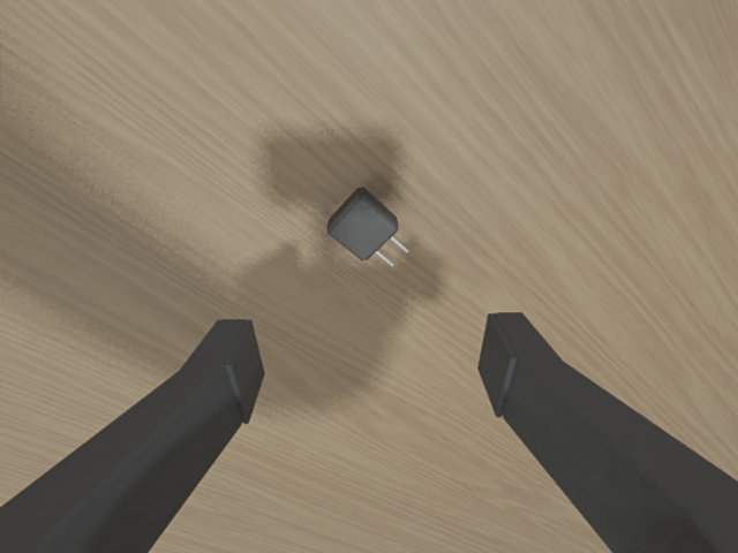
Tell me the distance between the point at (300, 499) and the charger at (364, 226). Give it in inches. 13.5
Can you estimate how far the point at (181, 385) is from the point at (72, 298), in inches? 9.2
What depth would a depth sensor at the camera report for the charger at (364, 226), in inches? 7.6
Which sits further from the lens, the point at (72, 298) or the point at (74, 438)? point at (74, 438)
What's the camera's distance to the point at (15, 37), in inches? 6.3
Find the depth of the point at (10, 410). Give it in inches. 11.6
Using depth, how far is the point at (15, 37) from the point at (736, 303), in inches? 18.0
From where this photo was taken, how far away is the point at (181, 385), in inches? 2.7
